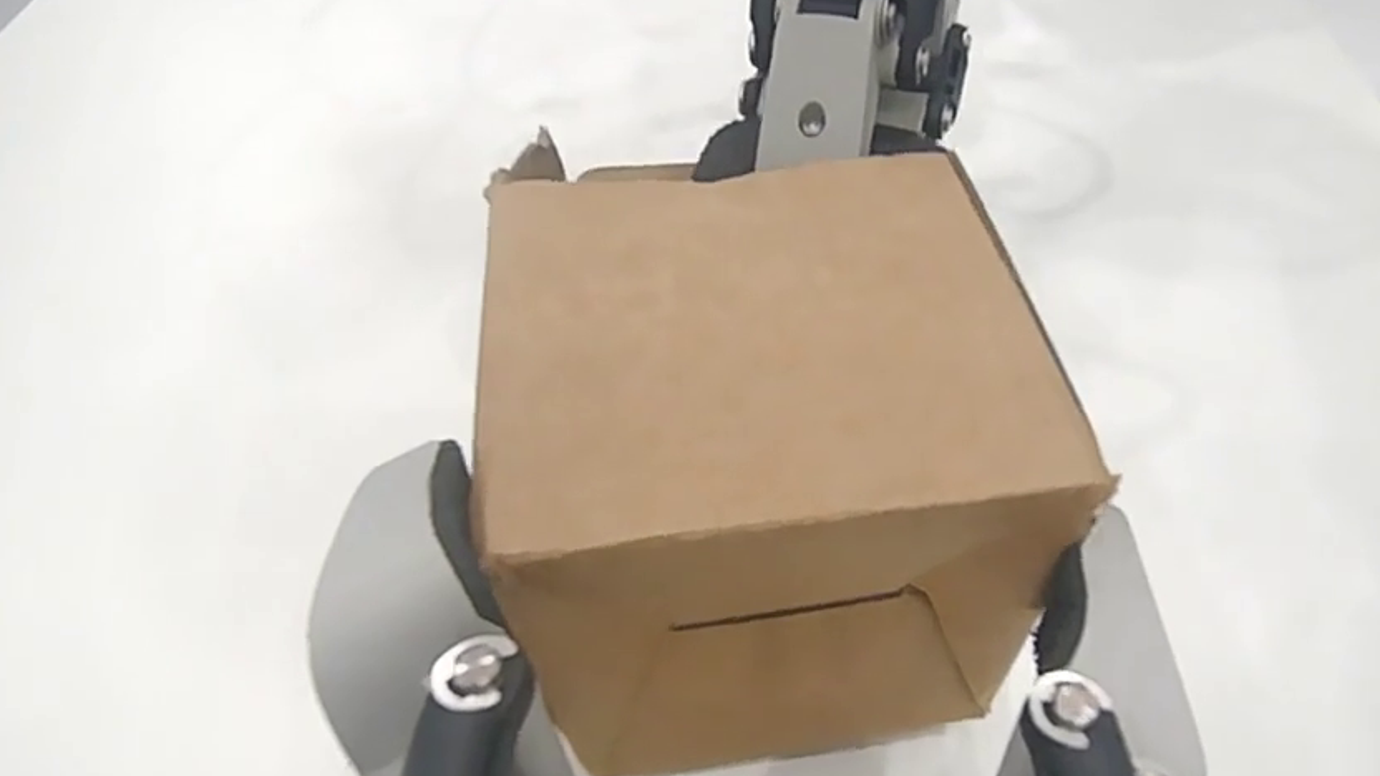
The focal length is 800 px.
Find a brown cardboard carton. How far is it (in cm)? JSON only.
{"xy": [788, 458], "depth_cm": 10.1}
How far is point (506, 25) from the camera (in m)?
0.320
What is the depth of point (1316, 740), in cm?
17.7
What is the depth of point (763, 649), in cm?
12.0
